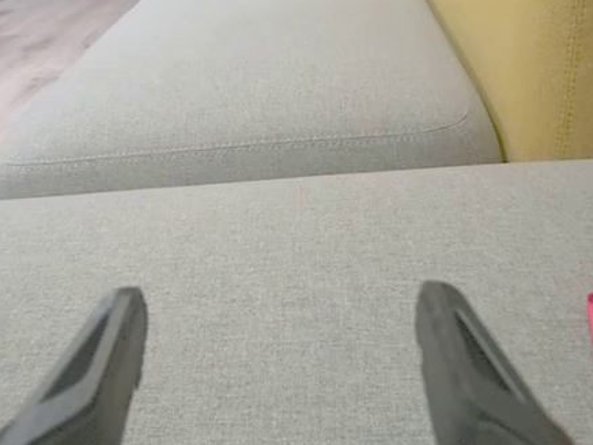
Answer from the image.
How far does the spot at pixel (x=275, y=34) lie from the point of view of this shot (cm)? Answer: The spot at pixel (x=275, y=34) sits about 87 centimeters away.
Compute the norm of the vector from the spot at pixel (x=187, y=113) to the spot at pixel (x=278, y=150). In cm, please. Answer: Somewhere around 11 centimeters.
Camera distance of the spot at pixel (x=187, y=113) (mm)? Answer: About 708 millimeters.
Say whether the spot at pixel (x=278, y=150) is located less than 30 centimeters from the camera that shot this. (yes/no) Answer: no
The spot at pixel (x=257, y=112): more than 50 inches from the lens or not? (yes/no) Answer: no
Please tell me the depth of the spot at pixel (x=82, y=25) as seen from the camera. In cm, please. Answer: 282 centimeters from the camera.
